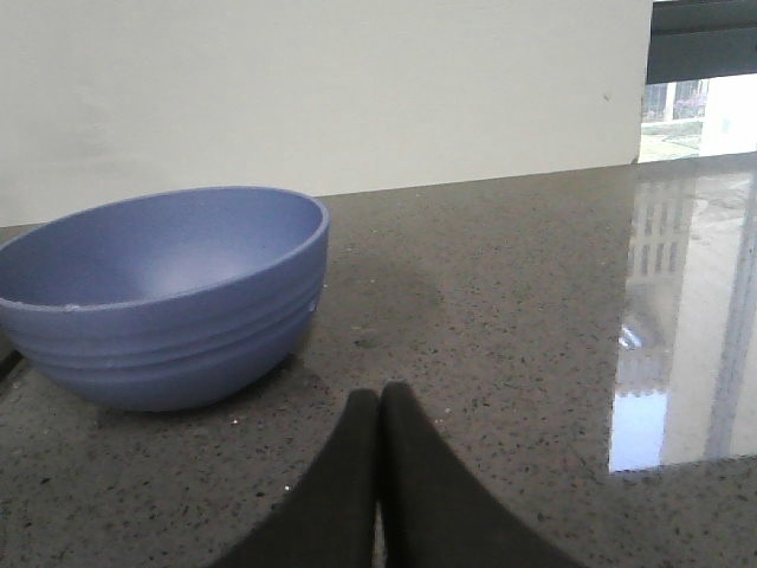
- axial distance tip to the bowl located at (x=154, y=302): 8 centimetres
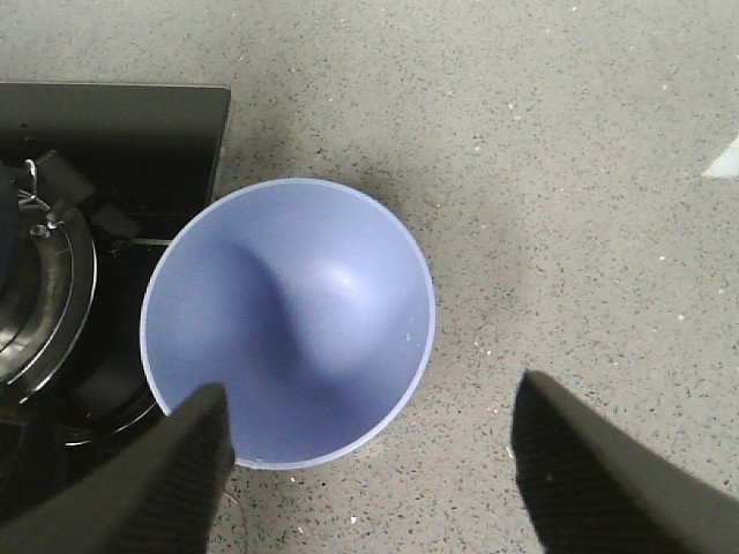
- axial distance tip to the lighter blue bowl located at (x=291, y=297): 22 centimetres
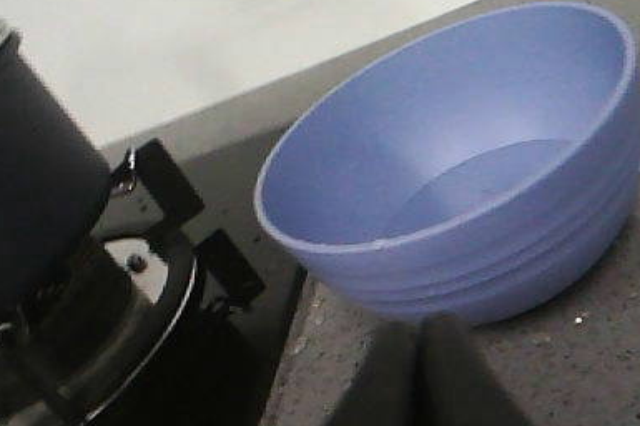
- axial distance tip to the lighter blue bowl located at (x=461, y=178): 24 centimetres
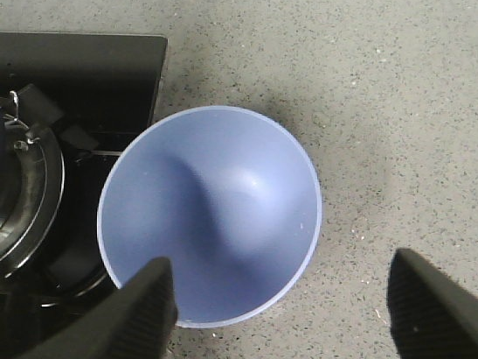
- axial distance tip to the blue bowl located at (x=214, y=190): 22 centimetres
